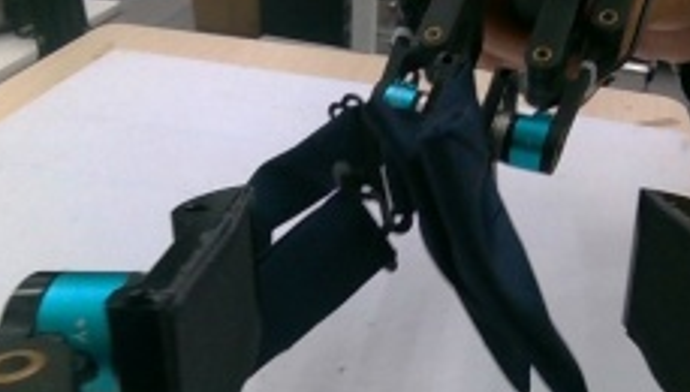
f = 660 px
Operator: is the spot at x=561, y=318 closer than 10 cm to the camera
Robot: no
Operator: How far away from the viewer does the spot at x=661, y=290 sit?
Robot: ~9.3 cm
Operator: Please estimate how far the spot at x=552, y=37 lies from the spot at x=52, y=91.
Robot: ~45.3 cm
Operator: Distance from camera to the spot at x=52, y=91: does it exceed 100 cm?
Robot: no
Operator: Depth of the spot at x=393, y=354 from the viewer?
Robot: ~31.1 cm
